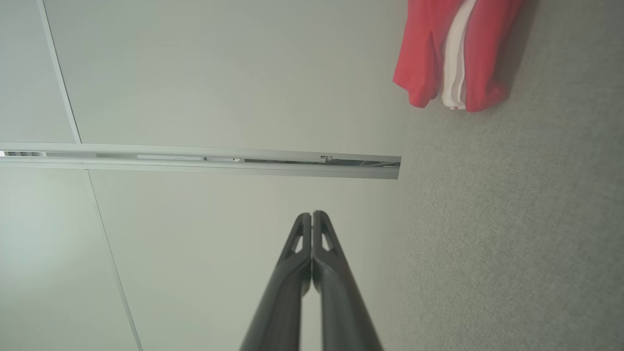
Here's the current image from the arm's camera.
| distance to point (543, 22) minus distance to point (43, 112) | -21 inches. |
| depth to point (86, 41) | 27 inches. |
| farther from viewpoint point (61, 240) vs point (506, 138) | Point (61, 240). |
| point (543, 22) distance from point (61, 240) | 48 inches. |
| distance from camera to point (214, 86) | 28 inches. |
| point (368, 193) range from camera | 30 inches. |
